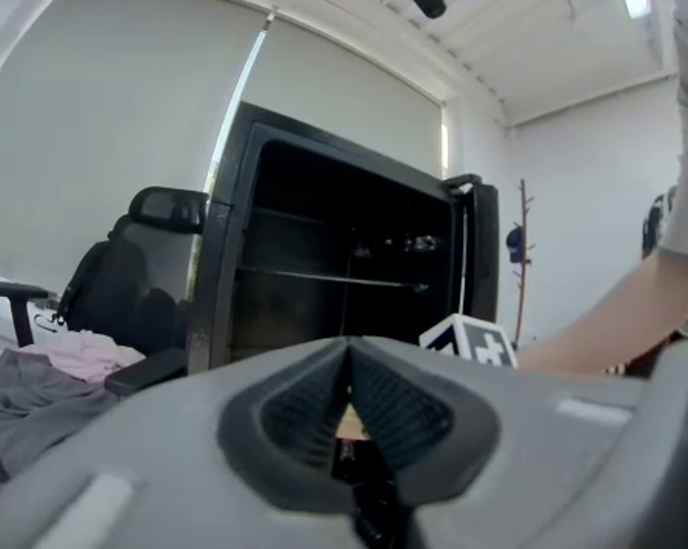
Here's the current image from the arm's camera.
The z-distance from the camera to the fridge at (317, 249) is 56.8 cm.
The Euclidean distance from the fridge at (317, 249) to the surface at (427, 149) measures 168.6 cm.
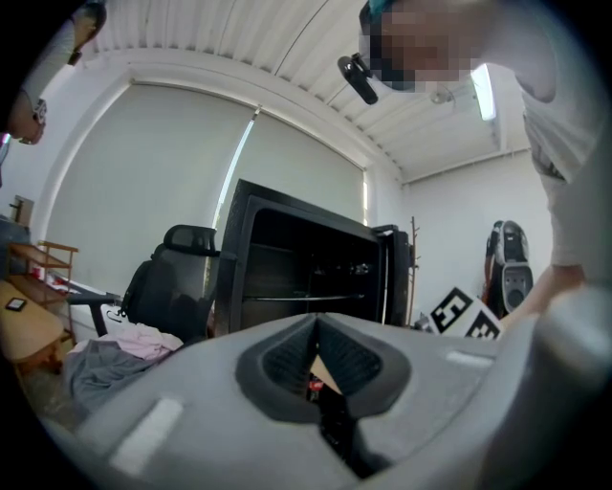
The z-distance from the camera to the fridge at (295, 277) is 54.7 cm.
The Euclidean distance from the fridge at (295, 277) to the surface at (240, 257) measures 38.6 cm.
